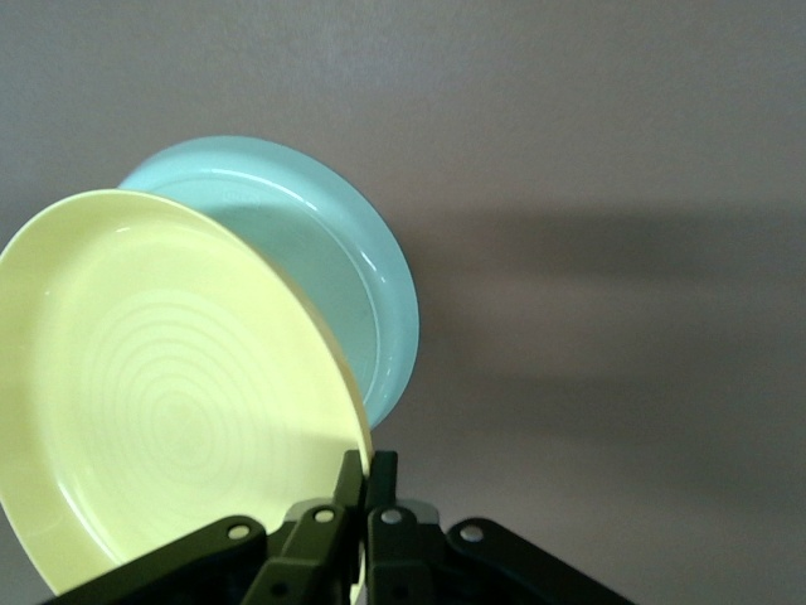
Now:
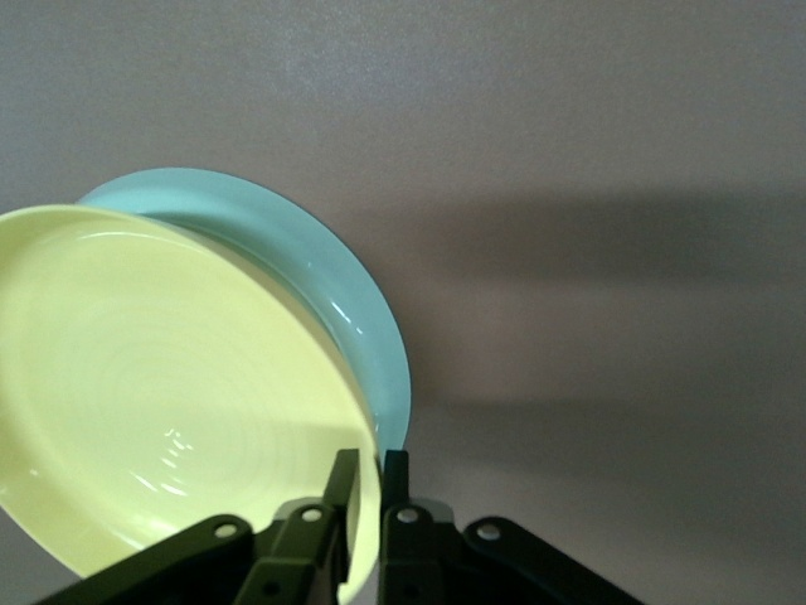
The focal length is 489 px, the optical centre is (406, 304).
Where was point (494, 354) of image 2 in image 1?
[488, 298]
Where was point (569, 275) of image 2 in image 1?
[550, 233]
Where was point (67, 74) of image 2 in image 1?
[143, 55]
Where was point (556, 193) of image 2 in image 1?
[541, 166]
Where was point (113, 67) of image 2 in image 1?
[183, 50]
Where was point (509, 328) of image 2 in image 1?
[501, 275]
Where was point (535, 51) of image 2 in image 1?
[529, 51]
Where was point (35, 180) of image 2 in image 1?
[108, 143]
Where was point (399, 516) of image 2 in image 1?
on the gripper
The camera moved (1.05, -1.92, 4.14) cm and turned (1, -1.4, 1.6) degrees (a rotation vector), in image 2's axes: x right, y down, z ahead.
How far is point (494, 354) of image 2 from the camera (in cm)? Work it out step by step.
Match in image 1: (488, 298)
Lens distortion: small
Corrected for the turn = (488, 298) rotated by (-1, 1.4, -1.6) degrees = (500, 304)
Disparity in y = 304 - 354 = -50 px
Pixels from centre = 304 - 304 = 0 px
Depth = (focal length * move down - pixels from centre * move ahead) / disparity = (489 * (-1.92) - 0 * 4.14) / (-50) = (-938.88 - 0) / (-50) = -938.88 / (-50) = 18.8 cm
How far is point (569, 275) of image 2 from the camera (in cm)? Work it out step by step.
Match in image 1: (550, 233)
Lens distortion: small
Corrected for the turn = (550, 233) rotated by (-1, 1.4, -1.6) degrees = (561, 237)
Disparity in y = 237 - 275 = -38 px
Pixels from centre = 237 - 304 = -67 px
Depth = (focal length * move down - pixels from centre * move ahead) / disparity = (489 * (-1.92) - (-67) * 4.14) / (-38) = (-938.88 - (-277.38)) / (-38) = -661.5 / (-38) = 17.4 cm
